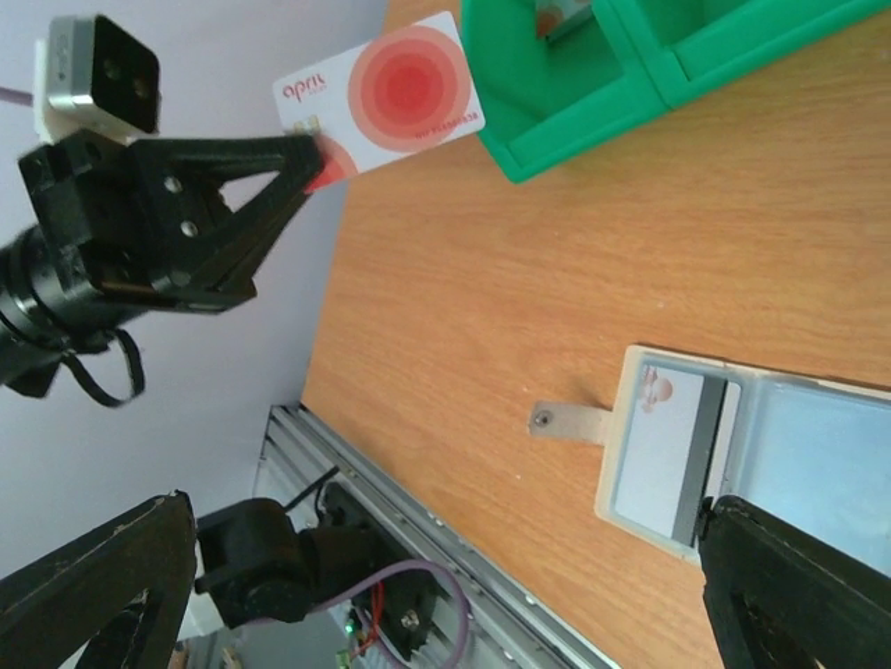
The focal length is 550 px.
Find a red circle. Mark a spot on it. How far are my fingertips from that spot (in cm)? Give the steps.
Where the fingertips would meet: pixel (445, 524), depth ≈ 9.5 cm
Red circle: pixel (409, 80), depth ≈ 23.3 cm
Ahead = object depth - fingertip depth = 23.3 - 9.5 = 13.8 cm
Right of the fingertips ≈ -1.4 cm
Down from the fingertips ≈ -14.1 cm
Straight-line distance = sqrt(ahead^2 + right^2 + down^2) = sqrt(13.8^2 + (-1.4)^2 + (-14.1)^2) = 19.8 cm
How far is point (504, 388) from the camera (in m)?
0.405
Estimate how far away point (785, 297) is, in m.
0.259
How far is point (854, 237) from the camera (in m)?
0.240
